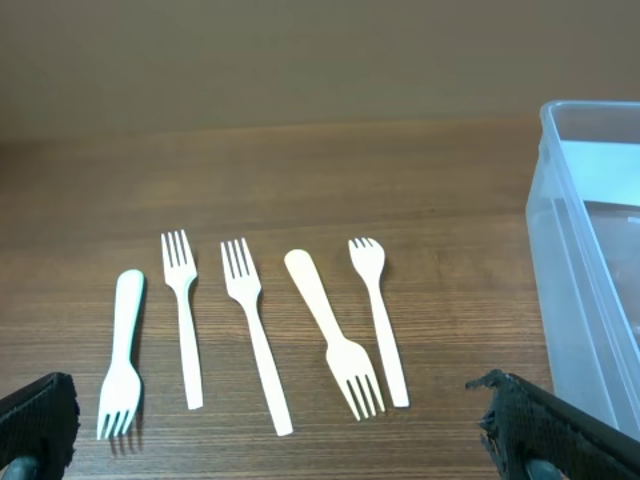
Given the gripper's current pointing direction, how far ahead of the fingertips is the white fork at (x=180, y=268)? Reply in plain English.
The forward distance from the fingertips along the approach axis to the white fork at (x=180, y=268) is 25.6 cm.

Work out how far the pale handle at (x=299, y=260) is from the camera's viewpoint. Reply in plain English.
The distance from the camera to the pale handle at (x=299, y=260) is 37.1 cm.

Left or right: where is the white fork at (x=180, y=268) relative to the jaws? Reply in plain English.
Horizontally, the white fork at (x=180, y=268) is offset from the gripper to the left.

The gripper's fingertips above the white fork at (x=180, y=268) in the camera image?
No.

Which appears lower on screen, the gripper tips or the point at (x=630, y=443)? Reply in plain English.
In the camera image, the point at (x=630, y=443) appears lower than the gripper tips.

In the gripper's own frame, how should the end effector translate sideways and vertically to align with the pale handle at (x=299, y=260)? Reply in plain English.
To center the pale handle at (x=299, y=260) on the tool axis, the gripper moves 1.1 cm right and 10.6 cm down.

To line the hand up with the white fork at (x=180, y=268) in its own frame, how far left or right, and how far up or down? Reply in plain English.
Aligning the claw with the white fork at (x=180, y=268) in the gripper frame takes 9.2 cm left and 11.5 cm down.

